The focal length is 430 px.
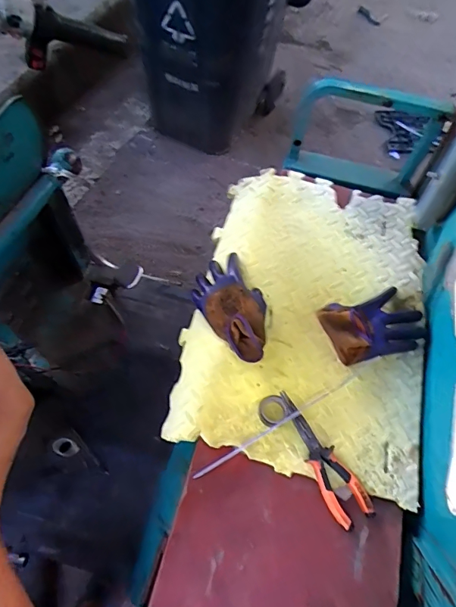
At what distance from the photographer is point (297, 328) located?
2.399 ft

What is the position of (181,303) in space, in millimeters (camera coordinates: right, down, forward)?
(-127, -1, 1186)

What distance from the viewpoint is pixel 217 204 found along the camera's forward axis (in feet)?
5.647

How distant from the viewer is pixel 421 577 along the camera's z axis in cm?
56.3

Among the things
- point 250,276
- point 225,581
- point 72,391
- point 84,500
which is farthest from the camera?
point 72,391

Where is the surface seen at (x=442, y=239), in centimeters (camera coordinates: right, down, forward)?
(37.0, -11.0, 74.7)

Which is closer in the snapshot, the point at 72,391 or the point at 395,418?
the point at 395,418

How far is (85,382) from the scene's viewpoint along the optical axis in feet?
3.462

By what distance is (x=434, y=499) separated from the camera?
590 mm

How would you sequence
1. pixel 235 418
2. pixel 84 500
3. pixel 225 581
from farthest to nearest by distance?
pixel 84 500 > pixel 235 418 > pixel 225 581

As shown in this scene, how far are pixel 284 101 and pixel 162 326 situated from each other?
1338mm

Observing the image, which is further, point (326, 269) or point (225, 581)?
point (326, 269)

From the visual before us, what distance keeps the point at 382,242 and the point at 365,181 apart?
0.690 ft

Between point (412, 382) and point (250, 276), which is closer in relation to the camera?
point (412, 382)

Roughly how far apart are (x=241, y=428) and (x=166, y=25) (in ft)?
4.639

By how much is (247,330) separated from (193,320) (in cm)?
11.9

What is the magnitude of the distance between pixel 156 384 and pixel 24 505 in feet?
1.382

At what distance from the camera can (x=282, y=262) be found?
2.627 feet

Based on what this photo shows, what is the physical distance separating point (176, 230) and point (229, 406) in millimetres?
1085

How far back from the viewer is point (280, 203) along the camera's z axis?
0.879m

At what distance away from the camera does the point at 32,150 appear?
0.832m

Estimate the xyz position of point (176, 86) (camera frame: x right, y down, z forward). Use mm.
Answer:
(-196, -831, 1662)

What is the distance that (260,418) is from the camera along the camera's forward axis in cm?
64.0
